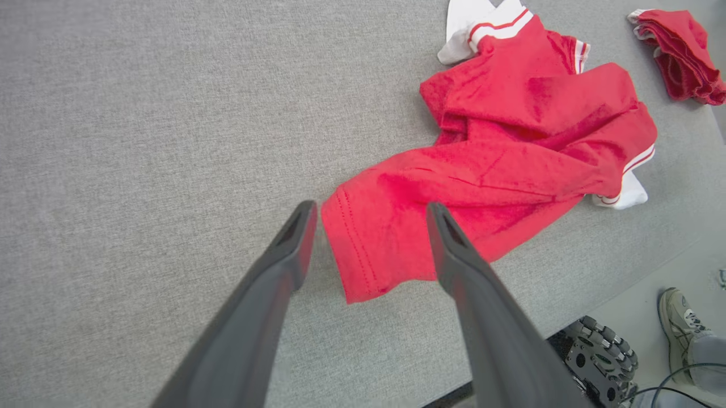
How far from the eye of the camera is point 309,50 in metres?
0.23

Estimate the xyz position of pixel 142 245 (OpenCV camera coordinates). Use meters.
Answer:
(-0.141, 0.032, 0.173)

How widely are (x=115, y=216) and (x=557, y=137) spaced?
34.2cm

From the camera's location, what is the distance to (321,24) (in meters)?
0.23

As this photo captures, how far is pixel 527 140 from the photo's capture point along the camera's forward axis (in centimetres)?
23.5

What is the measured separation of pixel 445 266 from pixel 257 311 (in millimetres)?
53

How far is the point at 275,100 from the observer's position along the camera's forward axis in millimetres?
210

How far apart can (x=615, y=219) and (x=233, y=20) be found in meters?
0.43

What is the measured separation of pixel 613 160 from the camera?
0.786 feet

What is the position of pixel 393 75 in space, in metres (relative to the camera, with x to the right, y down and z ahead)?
(0.028, -0.105, 0.242)

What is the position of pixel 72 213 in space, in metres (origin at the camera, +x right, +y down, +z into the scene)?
(-0.182, 0.012, 0.166)

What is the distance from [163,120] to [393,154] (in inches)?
6.64

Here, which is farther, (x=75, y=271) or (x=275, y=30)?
(x=275, y=30)

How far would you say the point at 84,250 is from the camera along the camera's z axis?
0.540ft

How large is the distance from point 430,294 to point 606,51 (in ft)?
1.30

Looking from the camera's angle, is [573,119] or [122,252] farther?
[573,119]

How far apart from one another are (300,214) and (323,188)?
114 mm

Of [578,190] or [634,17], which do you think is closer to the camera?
[578,190]

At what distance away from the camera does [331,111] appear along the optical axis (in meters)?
0.22

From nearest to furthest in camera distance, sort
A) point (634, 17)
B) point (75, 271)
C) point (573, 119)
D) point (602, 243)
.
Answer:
1. point (75, 271)
2. point (573, 119)
3. point (602, 243)
4. point (634, 17)

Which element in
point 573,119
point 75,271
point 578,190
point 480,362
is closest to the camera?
point 480,362

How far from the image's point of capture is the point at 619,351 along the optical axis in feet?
1.54

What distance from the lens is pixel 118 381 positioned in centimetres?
16.1
